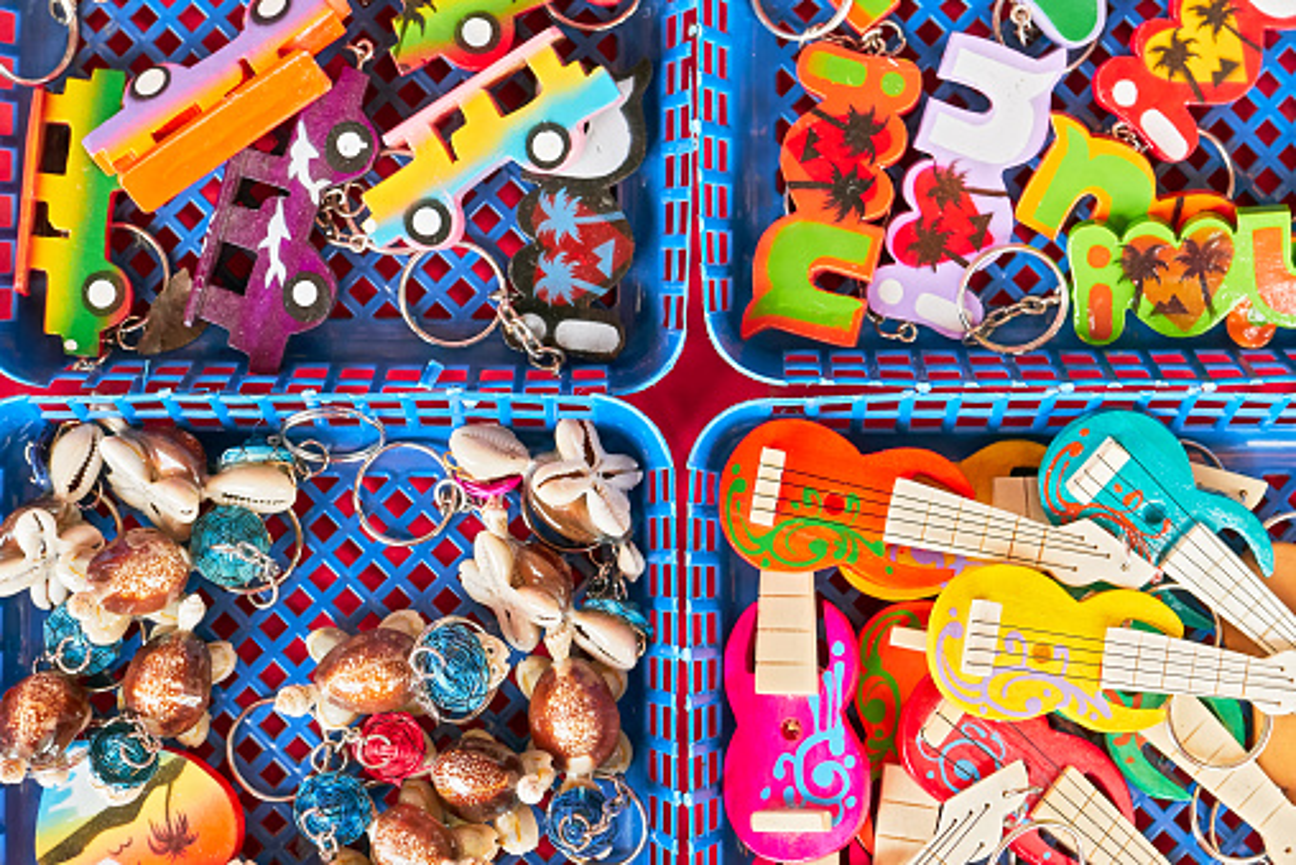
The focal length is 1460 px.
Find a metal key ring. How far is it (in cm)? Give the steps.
Position in the image: (1016, 307)
Edges: (960, 317), (1070, 289)
Apparent size = √((1070 − 960)² + (317 − 289)²) = 114 px
Actual size ≈ 2.6 cm
Depth = focal length × actual size ÷ apparent size = 1460 × 2.6 ÷ 114 = 33.3 cm
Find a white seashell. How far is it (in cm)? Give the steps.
Position in the image: (253, 488)
Edges: (207, 486), (294, 491)
Apparent size = √((294 − 207)² + (491 − 486)²) = 87 px
Actual size ≈ 1.9 cm
Depth = focal length × actual size ÷ apparent size = 1460 × 1.9 ÷ 87 = 31.9 cm
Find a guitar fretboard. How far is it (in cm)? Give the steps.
Position in the image: (787, 636)
Edges: (787, 572), (789, 695)
Apparent size = √((789 − 787)² + (695 − 572)²) = 123 px
Actual size ≈ 2.7 cm
Depth = focal length × actual size ÷ apparent size = 1460 × 2.7 ÷ 123 = 32.0 cm
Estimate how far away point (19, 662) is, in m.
0.34
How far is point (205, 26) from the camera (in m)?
0.33
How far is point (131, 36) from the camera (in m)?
0.34
